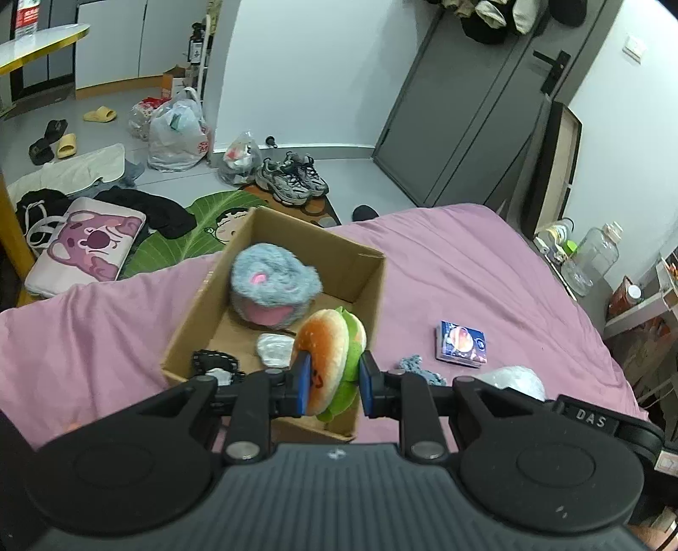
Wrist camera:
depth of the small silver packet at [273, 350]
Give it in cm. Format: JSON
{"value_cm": 28.7}
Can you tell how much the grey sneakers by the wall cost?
No, I can't tell their price from the photo.
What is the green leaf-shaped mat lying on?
The floor
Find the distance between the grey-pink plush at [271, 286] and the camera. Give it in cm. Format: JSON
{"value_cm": 29.9}
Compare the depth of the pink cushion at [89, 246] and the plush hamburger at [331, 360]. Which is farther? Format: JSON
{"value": "pink cushion"}
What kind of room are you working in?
A lived-in room in a home
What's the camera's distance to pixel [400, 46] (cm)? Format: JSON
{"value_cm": 112.8}
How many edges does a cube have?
A cube has twelve edges.
